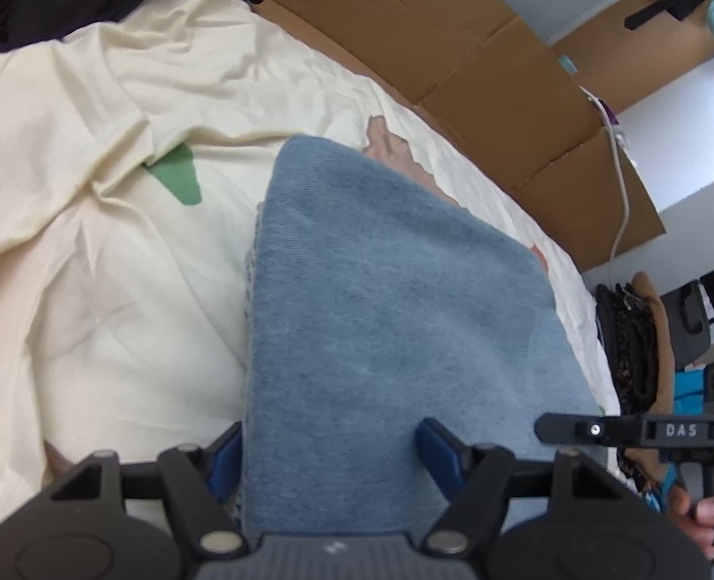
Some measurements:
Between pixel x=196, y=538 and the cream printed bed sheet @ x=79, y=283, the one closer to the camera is pixel x=196, y=538.
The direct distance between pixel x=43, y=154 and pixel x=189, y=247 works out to 9.5 cm.
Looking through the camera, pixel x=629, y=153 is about 53.7 cm away.
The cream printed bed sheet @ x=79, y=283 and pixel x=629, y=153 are 76.9 cm apart.
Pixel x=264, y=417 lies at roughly 10.7 cm from the camera.
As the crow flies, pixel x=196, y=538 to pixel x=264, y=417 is 5.4 cm.
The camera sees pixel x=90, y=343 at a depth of 13.1 cm.
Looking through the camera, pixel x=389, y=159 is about 34.4 cm away.
